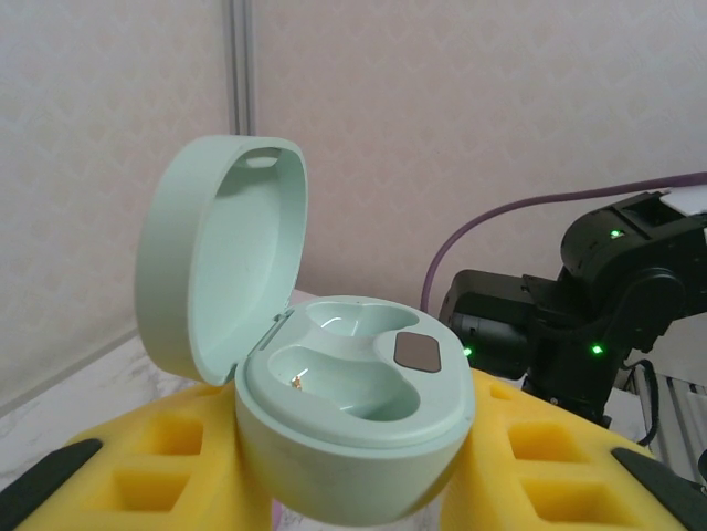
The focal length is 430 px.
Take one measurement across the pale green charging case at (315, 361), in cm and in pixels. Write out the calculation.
Real size ≈ 6.8 cm
Endpoints: (162, 178), (430, 499)
Size in pixels = √((430 - 162)² + (499 - 178)²) = 418 px
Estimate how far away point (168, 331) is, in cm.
6.9
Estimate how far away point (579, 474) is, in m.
0.061
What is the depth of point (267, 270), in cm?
11.7
